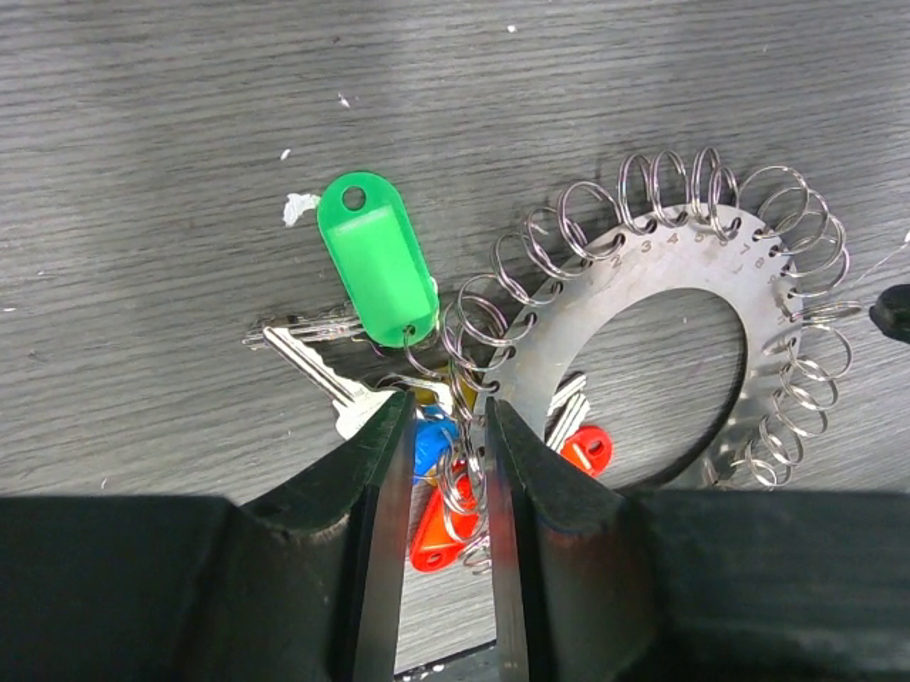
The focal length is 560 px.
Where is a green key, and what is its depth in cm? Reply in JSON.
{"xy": [361, 216], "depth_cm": 14.1}
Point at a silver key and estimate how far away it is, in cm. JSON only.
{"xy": [570, 419], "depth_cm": 19.3}
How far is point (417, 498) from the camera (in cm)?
18.9
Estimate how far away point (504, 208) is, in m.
0.155
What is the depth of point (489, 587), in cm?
22.1
